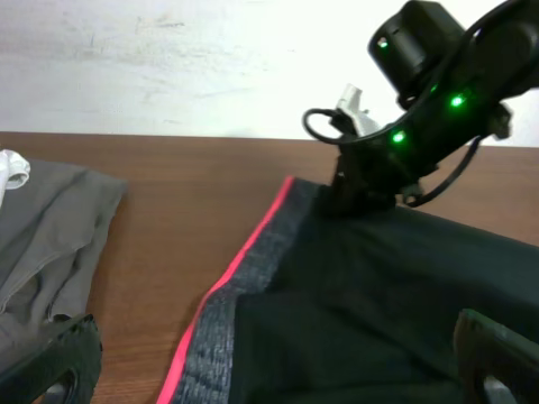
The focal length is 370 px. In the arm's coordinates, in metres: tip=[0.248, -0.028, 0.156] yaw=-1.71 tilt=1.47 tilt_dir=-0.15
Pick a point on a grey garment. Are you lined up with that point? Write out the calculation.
Grey garment: at (49, 231)
Where the gripper would land if lowered vertically: below the picture
Gap right in the picture ≈ -0.182 m
Gap up in the picture ≈ 0.182 m
Picture right, in the arm's axes = (cos(yaw), sin(yaw)) = (cos(-1.71), sin(-1.71)) = (-0.139, -0.990)
Picture up, in the arm's axes = (-sin(yaw), cos(yaw)) = (0.990, -0.139)
Move = gap right × picture right + gap up × picture up = -0.182 × (-0.139, -0.990) + 0.182 × (0.990, -0.139) = (0.205, 0.155) m
New position = tip + move = (0.248, -0.028) + (0.205, 0.155) = (0.453, 0.127) m
Length of the move = √(0.205² + 0.155²) = 0.257 m
Lined up (within 0.02 m)? 0.257 ≥ 0.02, so no
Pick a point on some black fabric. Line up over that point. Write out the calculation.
Black fabric: at (344, 340)
Where the gripper would land if lowered vertically: below the picture
Gap right in the picture ≈ 0.069 m
Gap up in the picture ≈ 0.127 m
Picture right, in the arm's axes = (cos(yaw), sin(yaw)) = (cos(-1.71), sin(-1.71)) = (-0.139, -0.990)
Picture up, in the arm's axes = (-sin(yaw), cos(yaw)) = (0.990, -0.139)
Move = gap right × picture right + gap up × picture up = 0.069 × (-0.139, -0.990) + 0.127 × (0.990, -0.139) = (0.116, -0.086) m
New position = tip + move = (0.248, -0.028) + (0.116, -0.086) = (0.364, -0.114) m
Length of the move = √(0.116² + (-0.086)²) = 0.144 m
Already lined up (within 0.02 m)? 0.144 ≥ 0.02, so no
